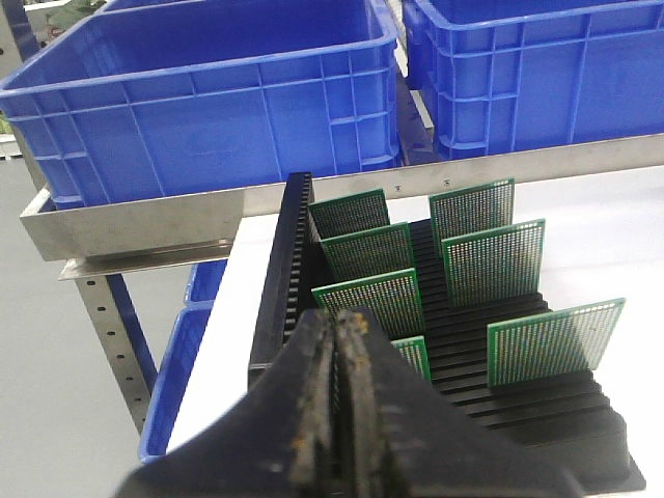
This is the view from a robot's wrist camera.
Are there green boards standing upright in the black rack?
Yes, green boards are standing upright in the black rack.
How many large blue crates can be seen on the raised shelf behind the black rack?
There are two large blue crates on the raised shelf.
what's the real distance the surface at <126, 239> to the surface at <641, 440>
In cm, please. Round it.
55 centimeters
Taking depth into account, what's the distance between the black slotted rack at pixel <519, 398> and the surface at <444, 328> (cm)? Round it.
7 centimeters
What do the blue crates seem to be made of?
Plastic
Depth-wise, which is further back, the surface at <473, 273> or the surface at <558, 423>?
the surface at <473, 273>
